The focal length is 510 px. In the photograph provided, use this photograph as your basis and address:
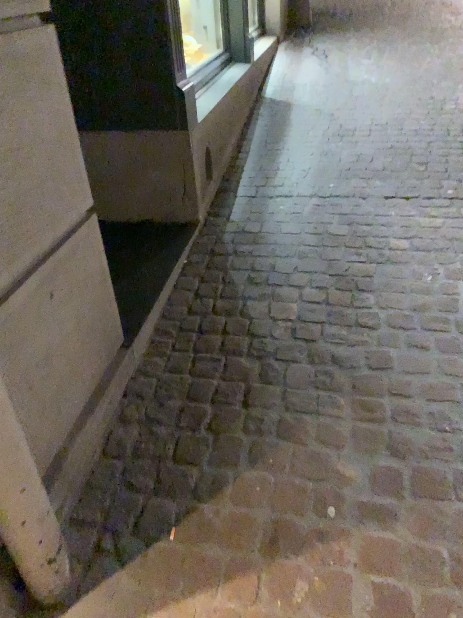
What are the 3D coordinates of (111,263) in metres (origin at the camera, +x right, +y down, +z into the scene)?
(-0.53, -0.17, 2.26)

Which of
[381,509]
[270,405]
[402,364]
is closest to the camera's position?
[381,509]

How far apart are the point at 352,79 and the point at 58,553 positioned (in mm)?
4563

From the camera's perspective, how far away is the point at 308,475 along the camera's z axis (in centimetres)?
139

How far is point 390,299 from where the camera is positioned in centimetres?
200

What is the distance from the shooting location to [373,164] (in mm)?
3078

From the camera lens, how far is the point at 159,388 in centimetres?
169

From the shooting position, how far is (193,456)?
4.81 feet

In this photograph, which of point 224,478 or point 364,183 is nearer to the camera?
point 224,478

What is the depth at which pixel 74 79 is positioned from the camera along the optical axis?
2.32m

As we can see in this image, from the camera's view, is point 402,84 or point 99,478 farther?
point 402,84

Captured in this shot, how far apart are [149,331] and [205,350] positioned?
8.9 inches

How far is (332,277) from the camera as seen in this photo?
2.15 m

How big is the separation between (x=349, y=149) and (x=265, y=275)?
4.99 feet

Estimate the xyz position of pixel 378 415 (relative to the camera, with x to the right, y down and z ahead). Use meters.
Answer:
(0.45, 0.34, 1.55)

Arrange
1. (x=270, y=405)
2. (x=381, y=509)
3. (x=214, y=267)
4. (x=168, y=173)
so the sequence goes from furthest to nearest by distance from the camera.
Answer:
(x=168, y=173) > (x=214, y=267) > (x=270, y=405) > (x=381, y=509)

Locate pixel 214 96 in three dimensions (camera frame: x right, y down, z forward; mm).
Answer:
(-101, -1314, 3270)

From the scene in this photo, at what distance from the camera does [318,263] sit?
225 cm

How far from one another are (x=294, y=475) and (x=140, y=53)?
1.84m

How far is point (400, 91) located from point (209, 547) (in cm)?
406

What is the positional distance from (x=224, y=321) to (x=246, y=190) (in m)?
1.21

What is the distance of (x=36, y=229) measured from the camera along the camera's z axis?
46.3 inches

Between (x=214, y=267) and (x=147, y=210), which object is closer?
(x=214, y=267)
